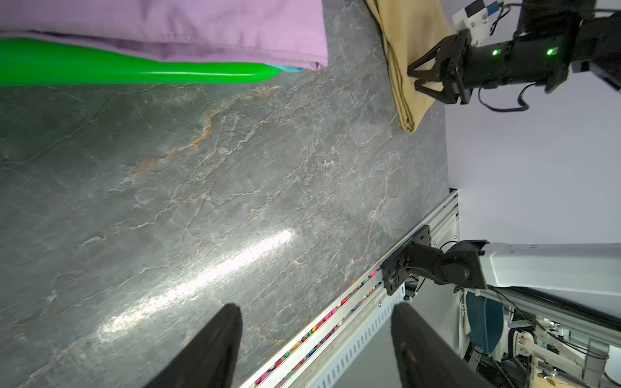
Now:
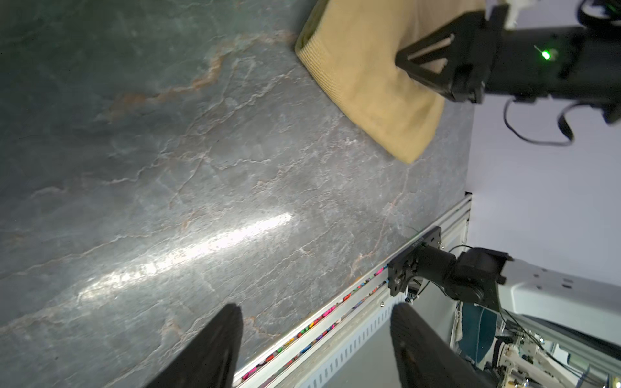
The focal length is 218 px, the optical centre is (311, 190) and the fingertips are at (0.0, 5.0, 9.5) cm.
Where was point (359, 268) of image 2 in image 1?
[352, 272]
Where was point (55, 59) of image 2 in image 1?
[93, 144]
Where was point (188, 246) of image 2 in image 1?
[199, 270]
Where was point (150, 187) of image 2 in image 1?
[166, 226]
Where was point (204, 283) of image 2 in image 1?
[215, 300]
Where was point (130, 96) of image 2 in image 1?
[146, 160]
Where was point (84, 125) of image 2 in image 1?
[115, 187]
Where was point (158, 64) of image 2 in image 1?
[165, 132]
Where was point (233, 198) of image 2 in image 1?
[232, 226]
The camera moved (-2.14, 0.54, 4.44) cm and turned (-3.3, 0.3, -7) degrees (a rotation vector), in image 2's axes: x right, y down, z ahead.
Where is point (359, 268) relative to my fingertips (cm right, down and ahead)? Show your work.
In image 1: (352, 272)
Lens distortion: small
Without the rotation = (352, 272) rotated by (3.3, -0.3, 7) degrees = (341, 262)
Parallax in x = 341 - 359 = -18 px
Pixels from centre = 341 - 311 = 30 px
Depth = (focal length * move right - pixels from centre * move ahead) / parallax = (218 * (-2.14) - 30 * 4.44) / (-18) = (-466.52 - 133.2) / (-18) = -599.72 / (-18) = 33.3 cm
Right of the camera ≈ 7.4 cm
Down from the camera ≈ 11.1 cm
From the fingertips = (right, down, depth) - fingertips = (7.4, 11.1, 33.3) - (0.0, 5.0, 9.5) = (7.4, 6.1, 23.8) cm
Would closing now pinch that exact spot? no
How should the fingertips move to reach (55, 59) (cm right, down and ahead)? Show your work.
In image 1: (93, 144)
Lens distortion: small
Without the rotation = (93, 144) rotated by (3.3, -0.3, 7) degrees = (95, 103)
Parallax in y = 103 - 59 = 44 px
Pixels from centre = 103 - 190 = -87 px
Depth = (focal length * move down - pixels from centre * move ahead) / parallax = (218 * 0.54 - (-87) * 4.44) / 44 = (117.72 - (-386.28)) / 44 = 504 / 44 = 11.5 cm
Right of the camera ≈ -13.6 cm
Down from the camera ≈ -6.5 cm
From the fingertips = (right, down, depth) - fingertips = (-13.6, -6.5, 11.5) - (0.0, 5.0, 9.5) = (-13.6, -11.5, 2.0) cm
Would closing now pinch that exact spot? no
